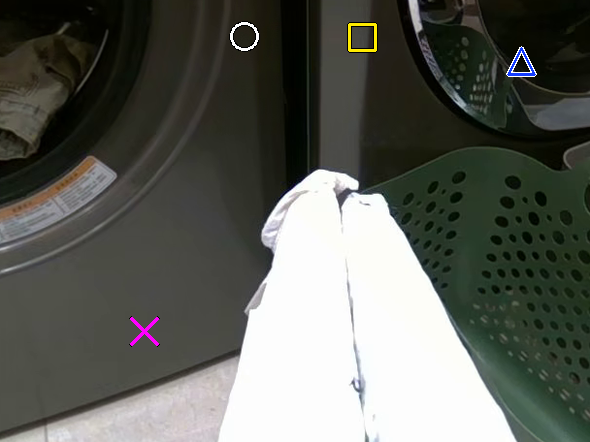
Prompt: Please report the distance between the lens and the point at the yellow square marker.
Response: 24.4 inches.

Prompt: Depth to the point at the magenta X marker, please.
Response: 30.3 inches.

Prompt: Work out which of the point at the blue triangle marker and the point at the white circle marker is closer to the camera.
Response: The point at the white circle marker.

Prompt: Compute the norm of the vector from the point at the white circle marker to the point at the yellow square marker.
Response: 4.6 inches.

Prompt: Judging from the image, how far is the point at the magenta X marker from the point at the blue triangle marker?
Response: 21.0 inches.

